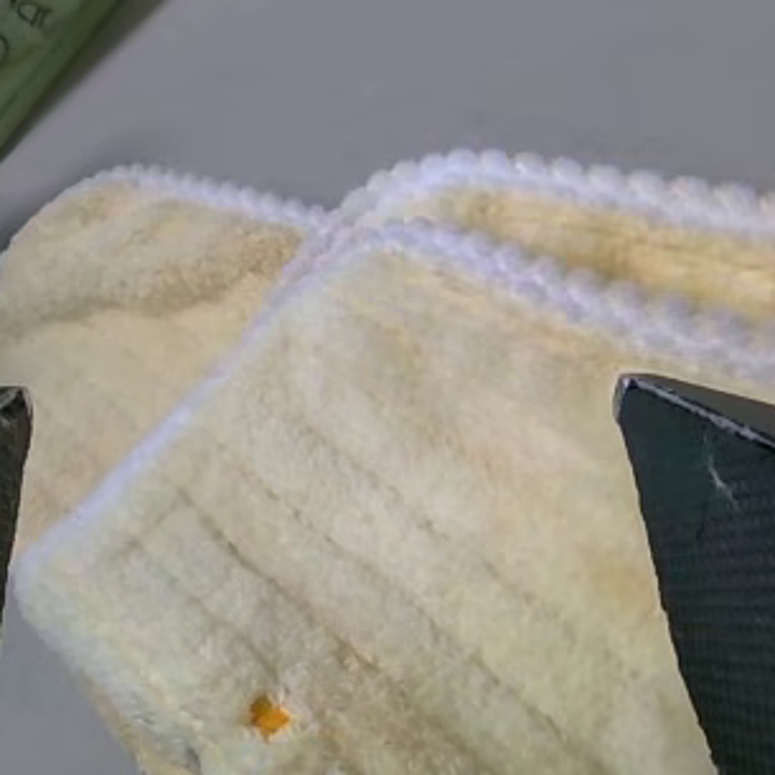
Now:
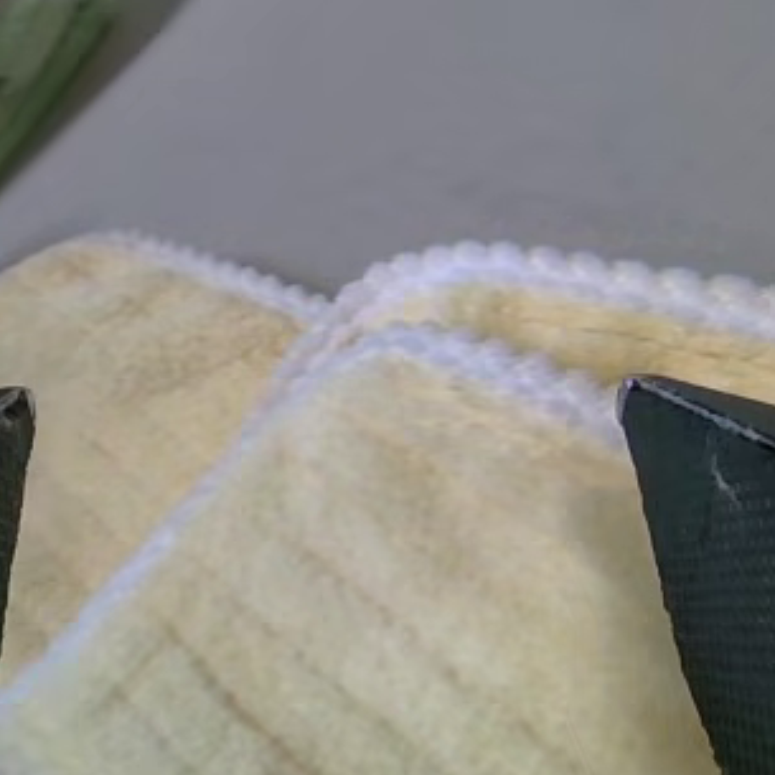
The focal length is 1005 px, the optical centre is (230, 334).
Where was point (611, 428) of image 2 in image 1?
[576, 307]
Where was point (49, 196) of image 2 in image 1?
[88, 122]
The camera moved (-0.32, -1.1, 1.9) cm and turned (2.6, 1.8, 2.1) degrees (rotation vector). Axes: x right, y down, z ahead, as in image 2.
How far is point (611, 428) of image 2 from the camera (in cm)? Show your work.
Match in image 1: (576, 307)
Lens distortion: small
Without the rotation = (576, 307) rotated by (-2.6, -1.8, -2.1) degrees = (541, 341)
Shift in y = 341 - 428 = -87 px
Pixels from centre = 341 - 334 = 7 px
Depth = (focal length * move down - pixels from centre * move ahead) / shift = (1005 * (-1.1) - 7 * 1.9) / (-87) = (-1105.5 - 13.3) / (-87) = -1118.8 / (-87) = 12.9 cm
